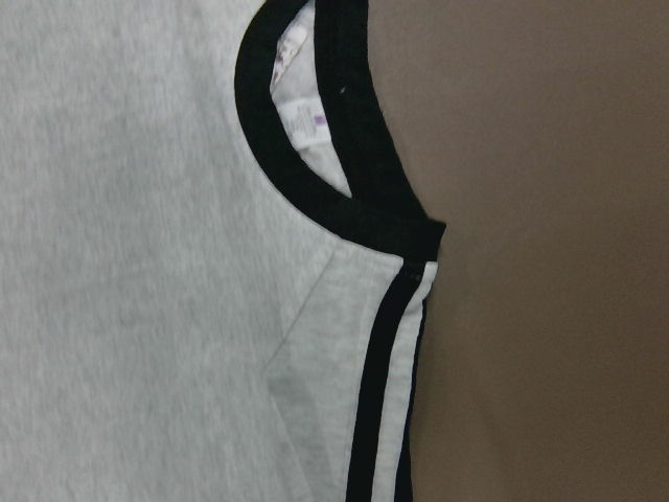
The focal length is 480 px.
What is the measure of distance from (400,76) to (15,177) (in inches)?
8.05

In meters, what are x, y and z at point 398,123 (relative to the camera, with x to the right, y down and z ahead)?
(0.032, -0.064, 0.246)

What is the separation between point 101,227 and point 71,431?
0.097 metres

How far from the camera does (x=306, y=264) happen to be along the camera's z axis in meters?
0.232

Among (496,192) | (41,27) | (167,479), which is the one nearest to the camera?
(167,479)

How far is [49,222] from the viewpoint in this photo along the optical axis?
0.791 ft

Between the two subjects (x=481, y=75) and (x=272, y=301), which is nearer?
(x=272, y=301)

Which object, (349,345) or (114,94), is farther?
(114,94)

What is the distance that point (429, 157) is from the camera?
24.2 cm

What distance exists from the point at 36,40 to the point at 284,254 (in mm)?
182

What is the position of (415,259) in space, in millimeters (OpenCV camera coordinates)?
(38, 5, 229)

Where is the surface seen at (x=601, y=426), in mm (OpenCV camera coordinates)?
(121, 80, 219)

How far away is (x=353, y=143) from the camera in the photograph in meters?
0.243

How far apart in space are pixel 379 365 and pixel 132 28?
0.719 feet

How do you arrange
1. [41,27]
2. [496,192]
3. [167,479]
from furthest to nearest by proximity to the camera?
[41,27], [496,192], [167,479]

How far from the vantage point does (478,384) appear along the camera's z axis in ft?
0.732

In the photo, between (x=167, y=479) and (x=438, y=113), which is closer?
(x=167, y=479)

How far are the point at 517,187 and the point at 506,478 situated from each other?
0.136m

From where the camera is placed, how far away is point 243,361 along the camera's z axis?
224 millimetres

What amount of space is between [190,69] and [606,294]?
237mm

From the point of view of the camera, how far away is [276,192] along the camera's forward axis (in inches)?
9.46

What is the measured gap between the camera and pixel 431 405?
0.222 meters

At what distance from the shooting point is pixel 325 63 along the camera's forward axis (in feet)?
0.827
